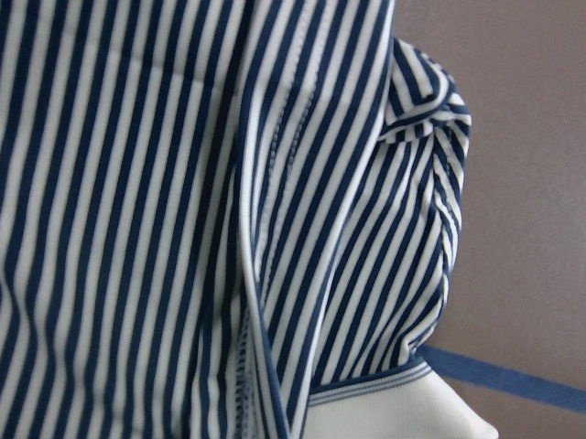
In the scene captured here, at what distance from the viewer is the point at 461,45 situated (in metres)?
0.16

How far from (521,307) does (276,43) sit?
14.1 cm

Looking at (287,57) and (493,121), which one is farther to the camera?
(493,121)

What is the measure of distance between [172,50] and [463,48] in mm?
109

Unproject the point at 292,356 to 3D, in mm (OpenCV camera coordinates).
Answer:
(-1, 45, 136)

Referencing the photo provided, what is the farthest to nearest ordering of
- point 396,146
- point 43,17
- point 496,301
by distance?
point 496,301
point 396,146
point 43,17

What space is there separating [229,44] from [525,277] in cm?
14.6

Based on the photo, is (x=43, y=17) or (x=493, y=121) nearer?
(x=43, y=17)

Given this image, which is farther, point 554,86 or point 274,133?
point 554,86

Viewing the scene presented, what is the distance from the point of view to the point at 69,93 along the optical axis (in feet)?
0.38

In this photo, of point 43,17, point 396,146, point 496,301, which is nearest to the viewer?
point 43,17

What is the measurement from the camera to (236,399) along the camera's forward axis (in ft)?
0.45

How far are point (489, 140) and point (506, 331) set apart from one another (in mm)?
78

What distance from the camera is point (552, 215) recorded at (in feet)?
0.58

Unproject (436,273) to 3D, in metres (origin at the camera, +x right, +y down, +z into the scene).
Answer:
(0.052, 0.020, 0.154)

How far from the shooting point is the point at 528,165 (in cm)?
17.3

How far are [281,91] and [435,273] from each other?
0.09 m

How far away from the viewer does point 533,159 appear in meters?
0.17

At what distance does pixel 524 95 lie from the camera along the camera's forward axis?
171 millimetres

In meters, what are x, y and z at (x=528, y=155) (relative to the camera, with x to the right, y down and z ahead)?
(0.096, -0.026, 0.173)

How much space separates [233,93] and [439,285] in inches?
3.87

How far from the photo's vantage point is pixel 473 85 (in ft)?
0.54

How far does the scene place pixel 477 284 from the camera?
16.8 centimetres
